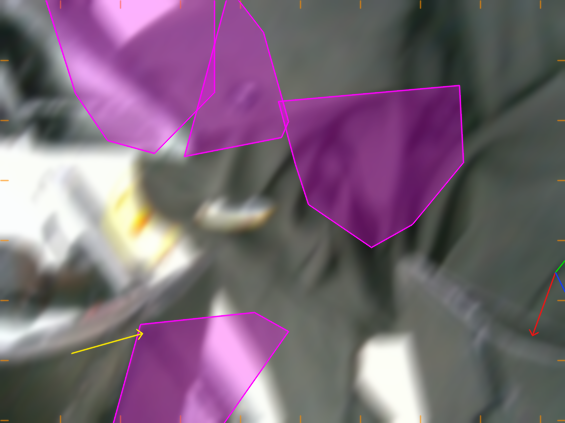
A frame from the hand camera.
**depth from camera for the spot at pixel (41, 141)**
7.9 inches

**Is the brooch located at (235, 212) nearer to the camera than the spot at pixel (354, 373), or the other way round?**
the brooch located at (235, 212)

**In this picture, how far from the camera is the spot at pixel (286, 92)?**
7.2 inches

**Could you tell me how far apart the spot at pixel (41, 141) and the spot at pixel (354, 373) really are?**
9.9 inches

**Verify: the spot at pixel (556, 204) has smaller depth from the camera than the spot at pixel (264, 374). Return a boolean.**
true

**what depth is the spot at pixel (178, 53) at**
7.2 inches

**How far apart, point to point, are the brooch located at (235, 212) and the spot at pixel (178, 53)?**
3.5 inches

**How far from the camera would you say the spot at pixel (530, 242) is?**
7.7 inches

